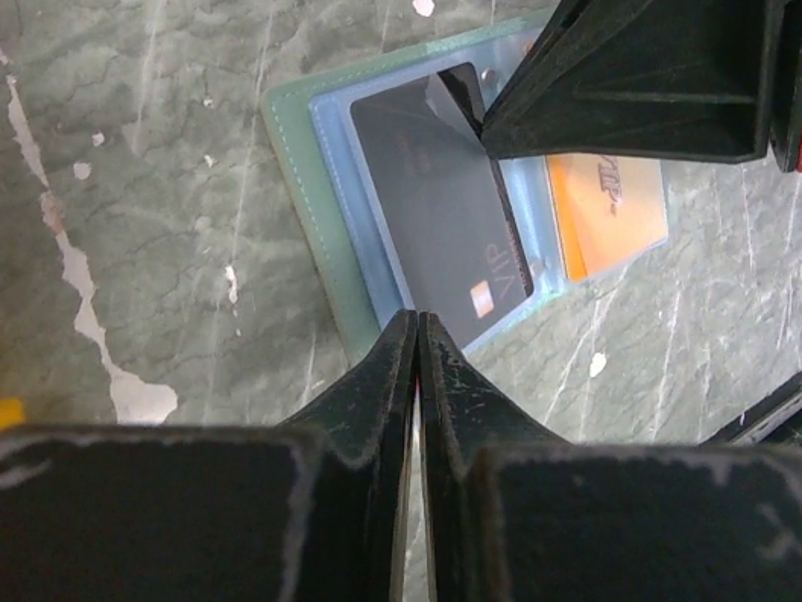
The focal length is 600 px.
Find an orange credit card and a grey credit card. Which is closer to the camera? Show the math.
Orange credit card: at (608, 198), depth ≈ 22.2 cm
Grey credit card: at (439, 187), depth ≈ 19.0 cm
Depths: 19.0 < 22.2
Closer to the camera: grey credit card
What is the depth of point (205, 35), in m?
0.157
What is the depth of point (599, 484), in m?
0.034
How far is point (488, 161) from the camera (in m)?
0.199
